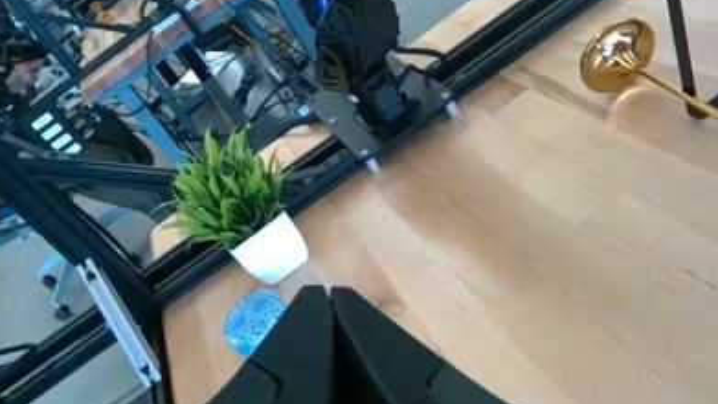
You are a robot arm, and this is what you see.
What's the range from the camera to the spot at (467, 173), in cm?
Around 60.0 cm.
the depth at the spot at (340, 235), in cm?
Around 61.9 cm.
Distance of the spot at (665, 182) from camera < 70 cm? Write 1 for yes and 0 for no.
1
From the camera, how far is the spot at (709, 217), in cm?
Around 44.5 cm.
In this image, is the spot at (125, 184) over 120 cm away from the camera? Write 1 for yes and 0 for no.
0
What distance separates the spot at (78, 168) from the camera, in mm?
Around 577 mm.
